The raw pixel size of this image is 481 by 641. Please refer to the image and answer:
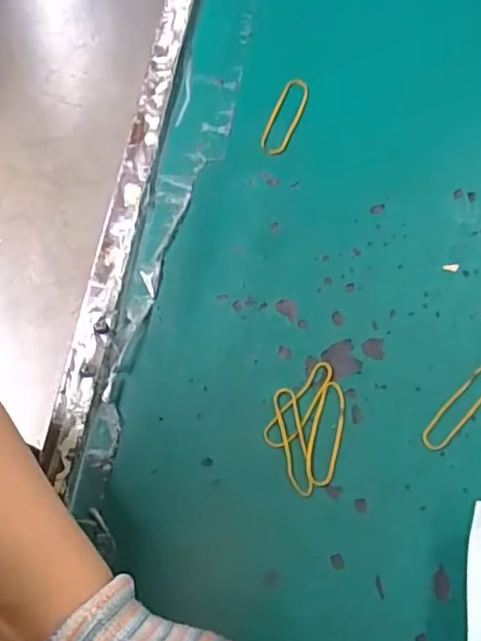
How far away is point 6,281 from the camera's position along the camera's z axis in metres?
1.18

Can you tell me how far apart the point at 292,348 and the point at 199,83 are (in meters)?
0.19

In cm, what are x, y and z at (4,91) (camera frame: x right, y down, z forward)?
(-53.2, -51.3, 136.9)

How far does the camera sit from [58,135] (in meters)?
1.34

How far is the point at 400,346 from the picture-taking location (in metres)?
0.35

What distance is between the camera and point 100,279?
0.35 m

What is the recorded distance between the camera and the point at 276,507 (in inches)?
12.56

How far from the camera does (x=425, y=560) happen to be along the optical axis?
31.2cm

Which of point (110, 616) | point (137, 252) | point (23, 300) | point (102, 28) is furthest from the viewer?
point (102, 28)

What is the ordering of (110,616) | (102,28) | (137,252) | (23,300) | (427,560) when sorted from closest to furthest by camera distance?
(110,616) → (427,560) → (137,252) → (23,300) → (102,28)

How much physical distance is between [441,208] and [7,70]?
128.6 centimetres

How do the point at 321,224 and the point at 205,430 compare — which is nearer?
the point at 205,430

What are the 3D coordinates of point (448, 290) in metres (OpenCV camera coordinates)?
(0.123, -0.017, 0.366)

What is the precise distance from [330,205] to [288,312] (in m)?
0.08

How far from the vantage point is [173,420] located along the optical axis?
1.082ft

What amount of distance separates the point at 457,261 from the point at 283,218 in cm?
10.7

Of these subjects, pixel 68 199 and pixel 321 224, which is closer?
pixel 321 224

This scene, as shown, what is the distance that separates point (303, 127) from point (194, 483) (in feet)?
0.78

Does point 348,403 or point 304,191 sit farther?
point 304,191

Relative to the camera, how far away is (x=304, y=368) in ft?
1.13

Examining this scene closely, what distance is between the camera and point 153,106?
1.300 ft

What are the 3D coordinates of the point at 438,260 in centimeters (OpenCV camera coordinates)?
(11.9, -3.5, 37.2)

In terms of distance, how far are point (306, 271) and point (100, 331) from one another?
12.7 centimetres
